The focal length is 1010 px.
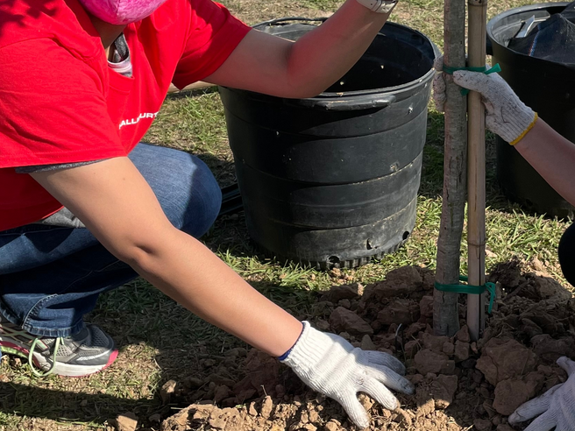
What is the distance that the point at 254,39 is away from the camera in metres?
2.75

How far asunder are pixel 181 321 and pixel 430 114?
1622mm

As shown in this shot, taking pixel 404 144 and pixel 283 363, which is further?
pixel 404 144

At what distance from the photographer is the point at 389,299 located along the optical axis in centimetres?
286

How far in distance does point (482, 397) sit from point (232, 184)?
161 cm

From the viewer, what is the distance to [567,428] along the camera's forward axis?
2.19m

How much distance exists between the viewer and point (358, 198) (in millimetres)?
3148

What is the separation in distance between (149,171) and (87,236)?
25 cm

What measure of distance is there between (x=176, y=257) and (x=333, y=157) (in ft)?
3.14

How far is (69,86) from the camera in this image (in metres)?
2.13

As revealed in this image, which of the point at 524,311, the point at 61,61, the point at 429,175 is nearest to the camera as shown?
the point at 61,61

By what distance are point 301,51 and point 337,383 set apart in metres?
0.88

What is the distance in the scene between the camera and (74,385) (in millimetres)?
2950

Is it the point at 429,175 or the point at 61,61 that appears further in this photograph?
the point at 429,175

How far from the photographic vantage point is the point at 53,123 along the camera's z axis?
210 centimetres

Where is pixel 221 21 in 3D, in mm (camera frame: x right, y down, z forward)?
(-170, -508, 2661)

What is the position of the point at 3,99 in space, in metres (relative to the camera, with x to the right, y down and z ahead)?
(-0.57, -0.24, 2.12)

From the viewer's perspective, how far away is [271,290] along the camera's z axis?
3.21 meters

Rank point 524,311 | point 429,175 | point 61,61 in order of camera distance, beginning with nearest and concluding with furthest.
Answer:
point 61,61 → point 524,311 → point 429,175

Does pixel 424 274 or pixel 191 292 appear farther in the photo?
pixel 424 274

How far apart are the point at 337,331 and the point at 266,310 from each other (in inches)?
20.6

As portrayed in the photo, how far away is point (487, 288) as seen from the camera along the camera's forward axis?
8.20 ft

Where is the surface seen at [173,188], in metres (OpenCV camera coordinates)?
(-0.32, -0.08, 2.92)
